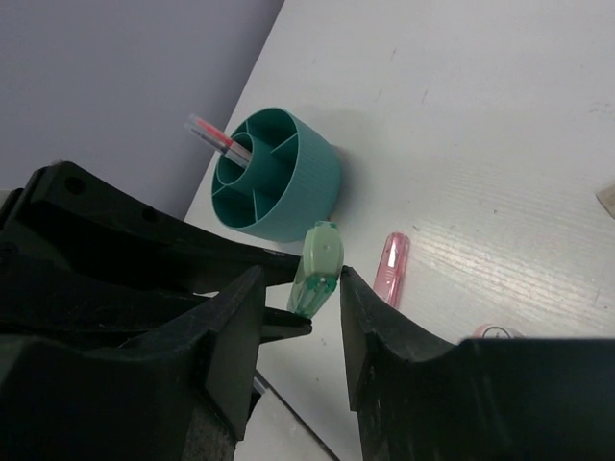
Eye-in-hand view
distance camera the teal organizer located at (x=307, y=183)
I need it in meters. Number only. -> 0.396
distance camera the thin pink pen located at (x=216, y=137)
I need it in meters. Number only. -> 0.418
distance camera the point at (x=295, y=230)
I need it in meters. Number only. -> 0.429
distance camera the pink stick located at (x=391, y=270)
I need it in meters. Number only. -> 0.377
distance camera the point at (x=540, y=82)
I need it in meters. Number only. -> 0.341
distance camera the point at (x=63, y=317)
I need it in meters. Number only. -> 0.134
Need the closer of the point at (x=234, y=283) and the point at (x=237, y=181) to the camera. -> point at (x=234, y=283)
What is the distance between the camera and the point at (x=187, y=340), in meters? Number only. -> 0.076
